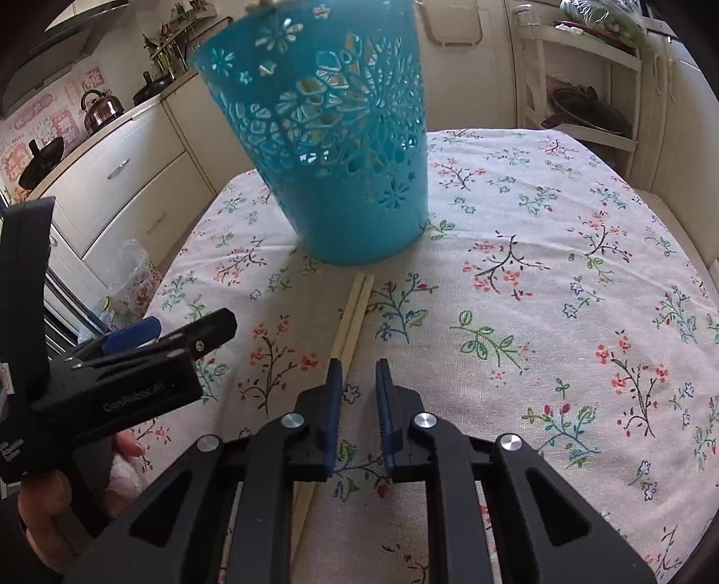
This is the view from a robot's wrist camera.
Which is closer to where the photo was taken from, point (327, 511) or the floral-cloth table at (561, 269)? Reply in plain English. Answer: Point (327, 511) is closer to the camera.
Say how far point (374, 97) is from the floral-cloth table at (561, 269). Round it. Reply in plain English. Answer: About 0.14 m.
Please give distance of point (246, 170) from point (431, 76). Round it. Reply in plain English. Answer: Somewhere around 0.93 m.
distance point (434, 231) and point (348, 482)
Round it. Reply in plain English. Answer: 0.16 m or so.
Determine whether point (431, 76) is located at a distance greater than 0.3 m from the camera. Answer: Yes
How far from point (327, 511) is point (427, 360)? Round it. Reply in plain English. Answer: About 0.08 m apart.
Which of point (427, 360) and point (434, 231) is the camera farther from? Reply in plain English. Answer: I think point (434, 231).
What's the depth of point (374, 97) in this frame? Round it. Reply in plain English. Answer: It's about 0.10 m away.
